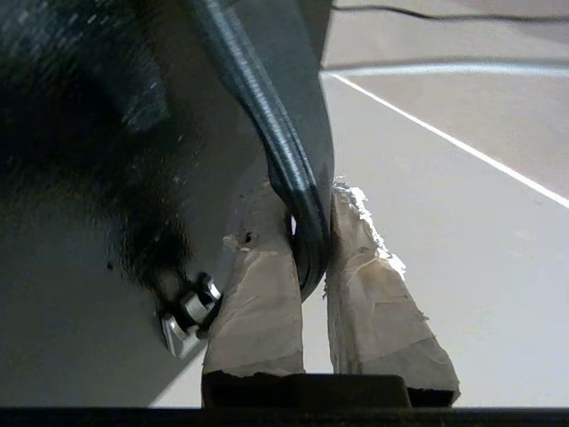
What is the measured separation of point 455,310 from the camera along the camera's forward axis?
0.42 metres

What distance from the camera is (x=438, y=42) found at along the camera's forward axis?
30.4 centimetres

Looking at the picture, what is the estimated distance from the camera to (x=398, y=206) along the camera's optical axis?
1.504ft

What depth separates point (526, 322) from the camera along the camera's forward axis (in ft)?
1.34

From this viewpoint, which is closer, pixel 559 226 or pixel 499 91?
pixel 499 91

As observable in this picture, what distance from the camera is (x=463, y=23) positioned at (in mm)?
272

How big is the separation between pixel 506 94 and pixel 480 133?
0.08 metres

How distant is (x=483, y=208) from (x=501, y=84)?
0.563 feet

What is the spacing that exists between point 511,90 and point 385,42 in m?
0.11

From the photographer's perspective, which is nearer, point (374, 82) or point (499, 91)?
point (499, 91)

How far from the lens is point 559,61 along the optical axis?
0.26 meters

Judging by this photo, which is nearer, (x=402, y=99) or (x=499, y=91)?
(x=499, y=91)

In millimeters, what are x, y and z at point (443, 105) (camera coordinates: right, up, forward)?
(157, 107, 381)

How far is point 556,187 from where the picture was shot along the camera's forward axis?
15.84 inches

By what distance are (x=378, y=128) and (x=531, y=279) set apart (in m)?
0.24

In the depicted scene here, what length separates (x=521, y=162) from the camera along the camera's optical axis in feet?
1.30

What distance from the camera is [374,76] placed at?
0.41m

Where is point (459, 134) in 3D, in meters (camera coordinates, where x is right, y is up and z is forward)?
(0.188, 0.085, 0.417)

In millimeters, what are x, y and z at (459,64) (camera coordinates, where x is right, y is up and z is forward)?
(141, 120, 311)

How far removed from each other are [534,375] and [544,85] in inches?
11.45

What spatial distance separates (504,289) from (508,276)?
0.59 inches
